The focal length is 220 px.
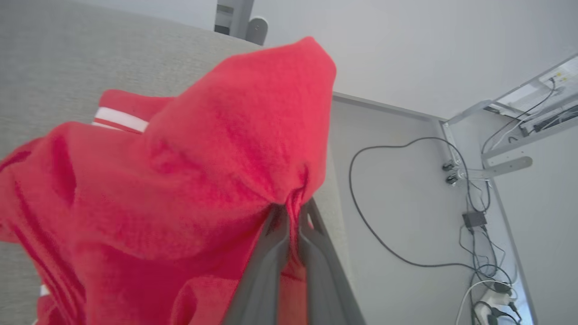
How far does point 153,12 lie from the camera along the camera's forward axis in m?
0.412

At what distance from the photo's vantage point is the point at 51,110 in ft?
0.633

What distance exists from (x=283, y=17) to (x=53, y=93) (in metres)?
0.470

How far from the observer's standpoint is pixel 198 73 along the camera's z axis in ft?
0.923

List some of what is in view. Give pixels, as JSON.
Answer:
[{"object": "power strip", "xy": [498, 304]}, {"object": "garment", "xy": [203, 171]}]

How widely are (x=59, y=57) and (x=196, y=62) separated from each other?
14.2 cm

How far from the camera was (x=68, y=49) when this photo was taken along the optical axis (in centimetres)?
22.6

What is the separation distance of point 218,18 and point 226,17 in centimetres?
1.8

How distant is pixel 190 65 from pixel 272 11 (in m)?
0.320

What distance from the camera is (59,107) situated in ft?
0.647

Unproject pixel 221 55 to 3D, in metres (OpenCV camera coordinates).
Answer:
(-0.098, -0.154, 0.312)

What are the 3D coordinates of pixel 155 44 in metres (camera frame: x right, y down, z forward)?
(-0.172, -0.151, 0.275)

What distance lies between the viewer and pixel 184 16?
43.4 centimetres

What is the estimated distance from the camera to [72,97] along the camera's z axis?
0.675 ft

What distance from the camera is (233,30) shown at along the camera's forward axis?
0.500 m
